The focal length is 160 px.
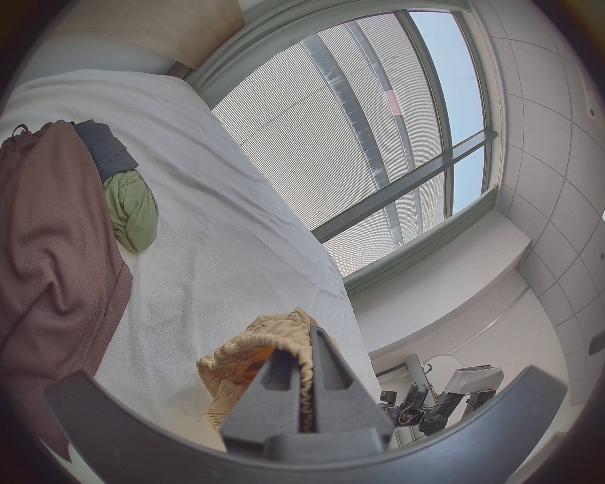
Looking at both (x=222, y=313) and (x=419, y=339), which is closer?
(x=222, y=313)

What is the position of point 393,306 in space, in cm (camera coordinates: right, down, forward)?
(115.0, 80.8, 179.7)

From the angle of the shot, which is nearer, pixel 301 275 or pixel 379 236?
pixel 301 275

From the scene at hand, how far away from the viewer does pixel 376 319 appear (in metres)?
1.821

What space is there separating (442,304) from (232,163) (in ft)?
7.844

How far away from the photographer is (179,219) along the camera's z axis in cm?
28.8

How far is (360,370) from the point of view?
0.683 m

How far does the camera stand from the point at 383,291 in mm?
1968

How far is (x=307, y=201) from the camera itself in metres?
1.420

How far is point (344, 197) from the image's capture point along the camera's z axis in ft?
4.783

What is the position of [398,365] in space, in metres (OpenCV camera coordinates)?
(1.356, 1.739, 1.731)

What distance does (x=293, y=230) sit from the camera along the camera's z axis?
978 mm

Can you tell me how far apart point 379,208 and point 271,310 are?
1383mm

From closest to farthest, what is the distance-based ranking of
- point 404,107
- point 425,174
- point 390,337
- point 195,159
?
point 195,159 < point 404,107 < point 425,174 < point 390,337

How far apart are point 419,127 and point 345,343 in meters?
1.792

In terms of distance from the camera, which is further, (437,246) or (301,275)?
(437,246)

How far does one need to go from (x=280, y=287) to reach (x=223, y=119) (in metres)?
1.115

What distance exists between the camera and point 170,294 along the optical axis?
0.678 feet

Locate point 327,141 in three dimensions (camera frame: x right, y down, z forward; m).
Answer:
(0.196, -0.760, 1.102)

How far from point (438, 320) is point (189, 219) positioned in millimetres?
2370

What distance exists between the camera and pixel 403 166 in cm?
131.7

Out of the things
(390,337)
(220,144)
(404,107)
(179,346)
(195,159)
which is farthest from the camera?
(390,337)

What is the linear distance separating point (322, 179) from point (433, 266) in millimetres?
1835
